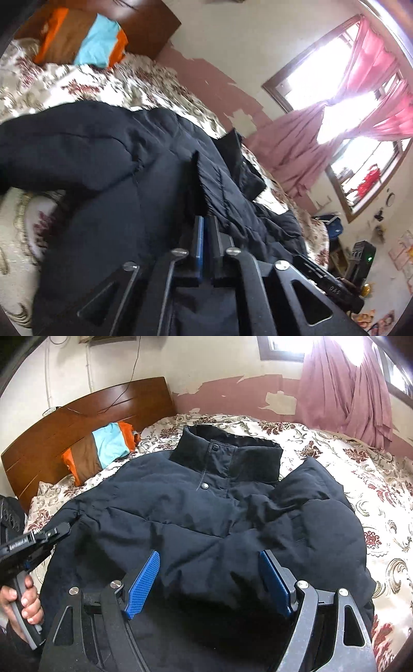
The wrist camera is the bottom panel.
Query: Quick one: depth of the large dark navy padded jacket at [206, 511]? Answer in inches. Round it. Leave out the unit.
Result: 9
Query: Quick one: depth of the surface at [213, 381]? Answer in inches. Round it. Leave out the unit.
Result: 36
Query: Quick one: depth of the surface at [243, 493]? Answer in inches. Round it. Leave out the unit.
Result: 10
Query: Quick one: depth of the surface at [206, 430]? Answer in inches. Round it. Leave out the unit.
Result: 13
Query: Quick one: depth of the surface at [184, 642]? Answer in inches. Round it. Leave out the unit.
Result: 5
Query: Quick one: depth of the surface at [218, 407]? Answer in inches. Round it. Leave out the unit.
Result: 41
